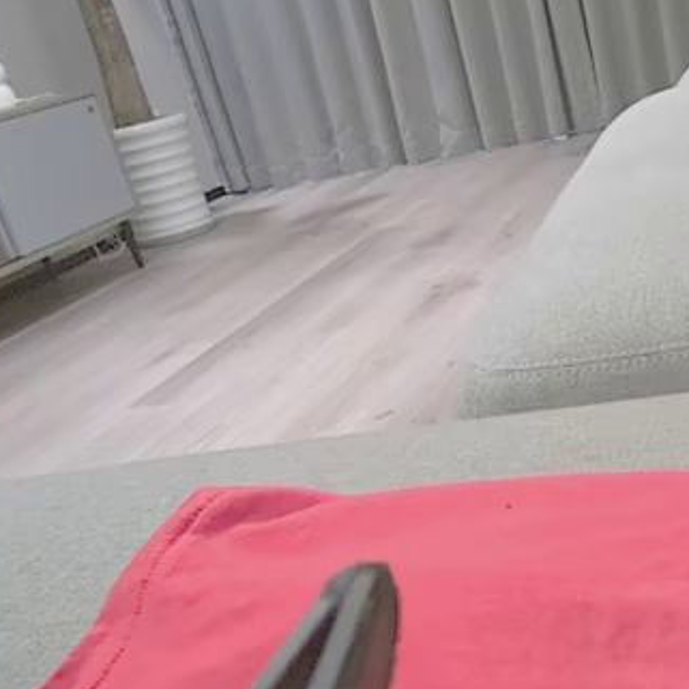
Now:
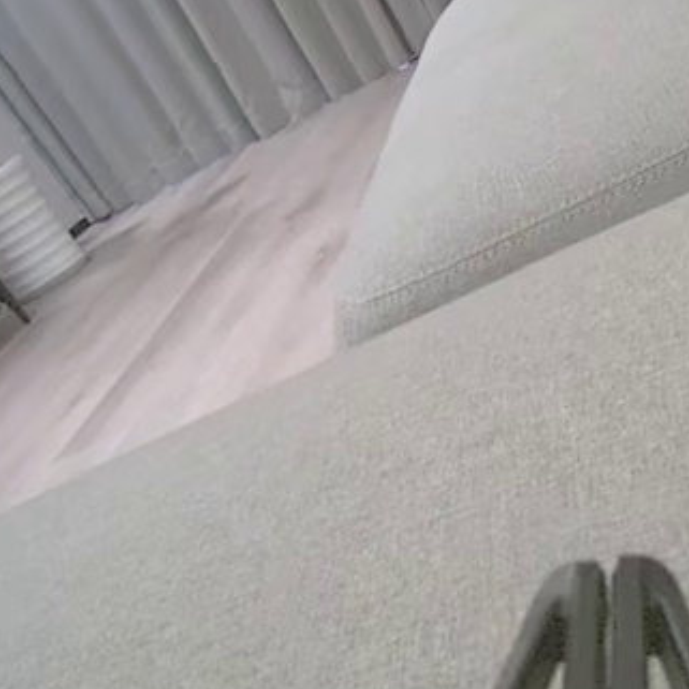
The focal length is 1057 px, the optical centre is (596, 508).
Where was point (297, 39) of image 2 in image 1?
[470, 85]
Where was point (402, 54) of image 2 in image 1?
[563, 127]
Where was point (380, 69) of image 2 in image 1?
[538, 134]
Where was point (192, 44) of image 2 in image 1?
[373, 60]
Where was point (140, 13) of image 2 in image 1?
[335, 19]
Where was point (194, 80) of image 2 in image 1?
[364, 93]
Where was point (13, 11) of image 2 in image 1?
out of view
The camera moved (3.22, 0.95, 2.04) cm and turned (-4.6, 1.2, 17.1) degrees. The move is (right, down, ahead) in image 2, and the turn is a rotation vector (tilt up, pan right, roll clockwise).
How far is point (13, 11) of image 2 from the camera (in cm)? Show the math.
Match in image 1: out of view, so can't triangulate
Depth ≈ 350.0 cm
